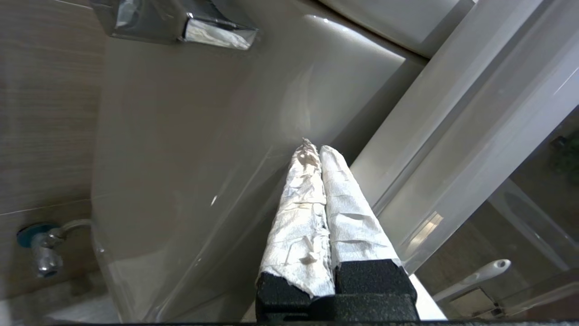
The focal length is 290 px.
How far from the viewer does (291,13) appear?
0.10m

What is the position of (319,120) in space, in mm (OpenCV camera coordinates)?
(12, -21, 129)

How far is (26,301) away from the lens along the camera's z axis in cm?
55.8

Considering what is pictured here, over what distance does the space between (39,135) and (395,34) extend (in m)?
0.39

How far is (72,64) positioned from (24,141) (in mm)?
109

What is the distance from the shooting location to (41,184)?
377 millimetres

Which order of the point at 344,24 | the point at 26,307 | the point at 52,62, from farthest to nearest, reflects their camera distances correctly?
the point at 26,307, the point at 52,62, the point at 344,24

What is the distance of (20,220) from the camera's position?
1.320 ft

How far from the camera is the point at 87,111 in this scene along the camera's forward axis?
0.34 meters

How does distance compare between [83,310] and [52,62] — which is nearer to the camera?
[52,62]

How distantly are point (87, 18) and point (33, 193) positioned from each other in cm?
25.4

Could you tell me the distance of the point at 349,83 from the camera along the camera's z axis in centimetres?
11.6

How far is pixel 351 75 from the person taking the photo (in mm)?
113

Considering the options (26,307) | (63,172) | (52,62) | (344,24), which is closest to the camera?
(344,24)

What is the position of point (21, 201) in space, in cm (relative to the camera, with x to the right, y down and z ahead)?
(-35.8, 4.4, 37.7)

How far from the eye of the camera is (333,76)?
11.3 centimetres

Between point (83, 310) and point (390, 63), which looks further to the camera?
point (83, 310)

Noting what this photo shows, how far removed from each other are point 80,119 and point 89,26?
11.7 centimetres

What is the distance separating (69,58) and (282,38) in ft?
0.96

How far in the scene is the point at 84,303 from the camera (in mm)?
600

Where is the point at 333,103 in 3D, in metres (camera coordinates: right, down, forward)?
(0.017, -0.027, 0.122)

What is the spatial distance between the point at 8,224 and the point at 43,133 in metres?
0.17

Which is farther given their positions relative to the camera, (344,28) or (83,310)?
(83,310)
